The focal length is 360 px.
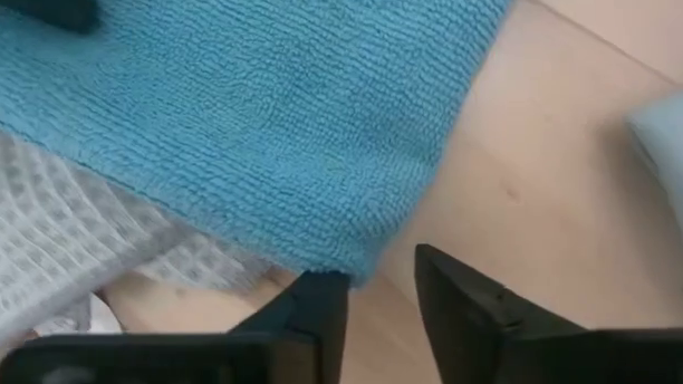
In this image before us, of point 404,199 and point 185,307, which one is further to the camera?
point 185,307

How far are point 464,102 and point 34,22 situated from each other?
136mm

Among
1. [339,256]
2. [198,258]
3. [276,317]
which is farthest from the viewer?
[198,258]

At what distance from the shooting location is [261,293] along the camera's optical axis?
128mm

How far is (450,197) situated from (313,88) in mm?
54

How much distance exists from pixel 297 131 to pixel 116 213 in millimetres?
65

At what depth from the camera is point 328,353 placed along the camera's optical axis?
0.216ft

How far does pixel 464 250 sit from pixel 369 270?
0.031 m

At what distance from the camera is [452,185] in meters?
0.112

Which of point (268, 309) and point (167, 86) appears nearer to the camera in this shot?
point (268, 309)

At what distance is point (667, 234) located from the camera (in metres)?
0.099

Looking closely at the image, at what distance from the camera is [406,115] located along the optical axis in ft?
0.351

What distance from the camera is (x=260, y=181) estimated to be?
10.1 cm

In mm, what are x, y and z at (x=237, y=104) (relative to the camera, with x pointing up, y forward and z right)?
(27, 112, -32)

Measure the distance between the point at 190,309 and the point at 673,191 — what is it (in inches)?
6.04

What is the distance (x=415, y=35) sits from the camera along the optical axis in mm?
105

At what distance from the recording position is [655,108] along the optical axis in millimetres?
91

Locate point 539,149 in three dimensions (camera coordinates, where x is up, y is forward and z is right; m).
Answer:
(0.013, 0.106, 0.059)

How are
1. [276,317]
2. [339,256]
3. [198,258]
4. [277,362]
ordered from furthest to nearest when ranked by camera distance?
[198,258] > [339,256] > [276,317] > [277,362]

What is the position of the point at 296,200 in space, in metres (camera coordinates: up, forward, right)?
(-0.002, 0.099, -0.012)

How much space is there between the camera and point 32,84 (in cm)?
10.9

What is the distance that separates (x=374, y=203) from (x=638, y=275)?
0.078 meters

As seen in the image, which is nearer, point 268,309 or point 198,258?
point 268,309
